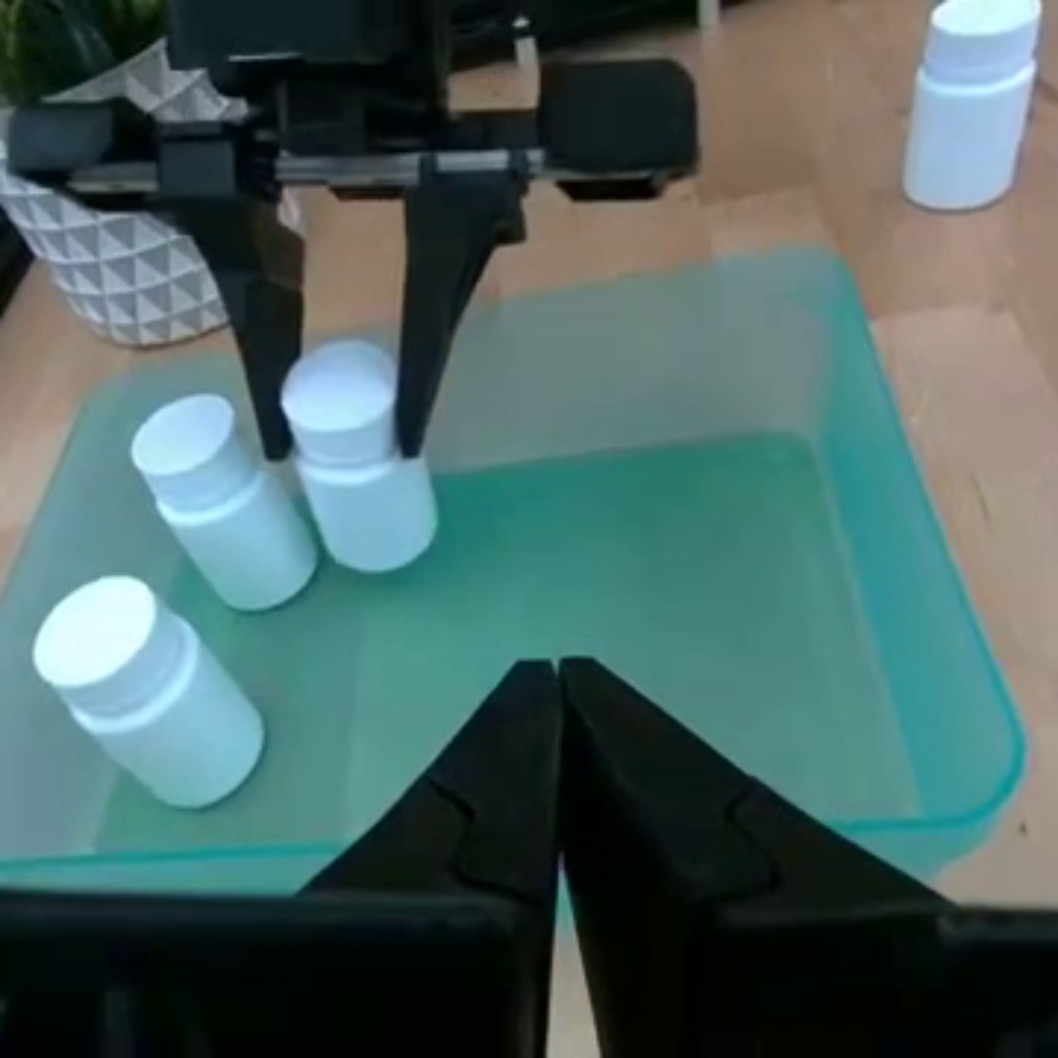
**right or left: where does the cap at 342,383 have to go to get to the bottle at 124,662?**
Left

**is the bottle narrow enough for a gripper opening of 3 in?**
Yes

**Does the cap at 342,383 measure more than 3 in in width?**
No

